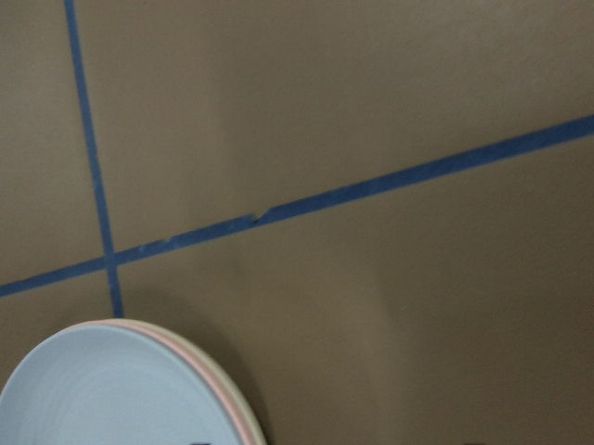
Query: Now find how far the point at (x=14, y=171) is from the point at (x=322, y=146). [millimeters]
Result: 270
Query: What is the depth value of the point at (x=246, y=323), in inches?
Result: 11.3
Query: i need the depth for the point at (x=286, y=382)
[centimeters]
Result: 27.6
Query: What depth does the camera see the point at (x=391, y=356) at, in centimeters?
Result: 25.5
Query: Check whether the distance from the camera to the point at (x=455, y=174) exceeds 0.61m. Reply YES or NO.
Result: NO
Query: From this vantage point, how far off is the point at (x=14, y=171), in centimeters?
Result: 36.2
